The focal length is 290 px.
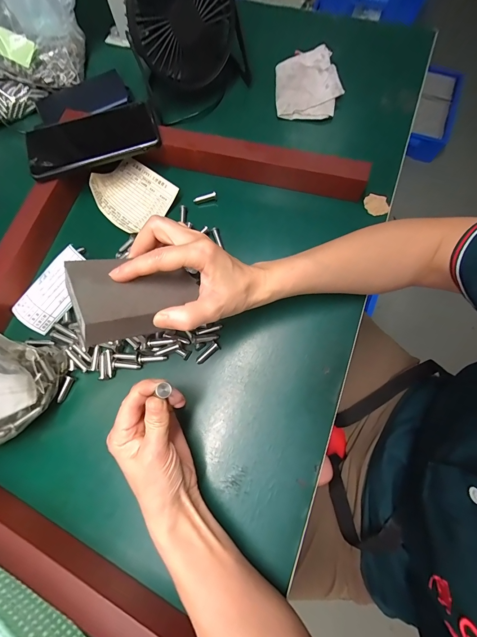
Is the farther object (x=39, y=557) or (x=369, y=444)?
(x=369, y=444)

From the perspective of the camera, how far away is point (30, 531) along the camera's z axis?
10.38 inches

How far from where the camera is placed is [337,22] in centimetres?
45.4

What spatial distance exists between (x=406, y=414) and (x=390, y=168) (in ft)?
1.203

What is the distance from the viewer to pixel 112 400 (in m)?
0.327

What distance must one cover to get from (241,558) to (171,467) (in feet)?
0.341

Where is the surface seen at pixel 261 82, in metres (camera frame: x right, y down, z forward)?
(0.032, -0.339, 0.416)

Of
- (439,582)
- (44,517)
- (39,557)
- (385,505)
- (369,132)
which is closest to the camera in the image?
(439,582)

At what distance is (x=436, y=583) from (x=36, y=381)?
1.218ft

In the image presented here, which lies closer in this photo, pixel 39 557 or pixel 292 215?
pixel 39 557

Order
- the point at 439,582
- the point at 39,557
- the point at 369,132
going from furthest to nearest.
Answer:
the point at 369,132 → the point at 39,557 → the point at 439,582

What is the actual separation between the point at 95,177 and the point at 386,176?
436mm

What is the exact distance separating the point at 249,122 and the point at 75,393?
44.3 centimetres

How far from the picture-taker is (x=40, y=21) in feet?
1.340

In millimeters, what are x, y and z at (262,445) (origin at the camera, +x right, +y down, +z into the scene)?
(24, 128, 293)

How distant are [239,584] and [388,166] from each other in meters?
0.544

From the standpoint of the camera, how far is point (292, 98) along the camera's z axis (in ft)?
1.323

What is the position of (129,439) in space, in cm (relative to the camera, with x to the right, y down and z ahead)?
(-9.0, 9.9, 23.7)

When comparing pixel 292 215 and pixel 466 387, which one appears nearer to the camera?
pixel 466 387

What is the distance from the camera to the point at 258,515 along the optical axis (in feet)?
0.897

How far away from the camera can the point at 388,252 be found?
0.881 ft

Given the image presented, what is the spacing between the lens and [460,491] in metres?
0.204

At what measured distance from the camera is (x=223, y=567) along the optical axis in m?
0.232
